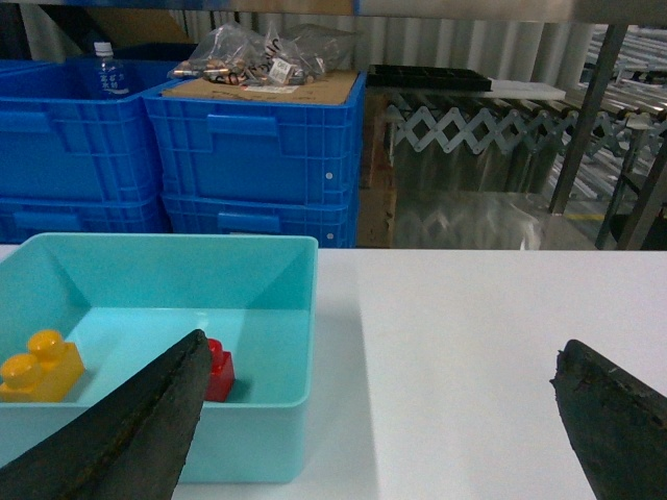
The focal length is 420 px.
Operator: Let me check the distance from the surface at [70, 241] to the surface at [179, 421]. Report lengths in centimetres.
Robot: About 47.2 cm.
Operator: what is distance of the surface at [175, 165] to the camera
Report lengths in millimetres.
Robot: About 673 mm.
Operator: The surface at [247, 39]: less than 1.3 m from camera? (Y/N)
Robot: Y.
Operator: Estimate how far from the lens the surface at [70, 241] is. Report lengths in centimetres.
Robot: About 46.8 cm.
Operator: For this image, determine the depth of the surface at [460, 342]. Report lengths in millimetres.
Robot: About 485 mm.
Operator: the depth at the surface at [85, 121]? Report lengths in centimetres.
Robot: About 60.1 cm.
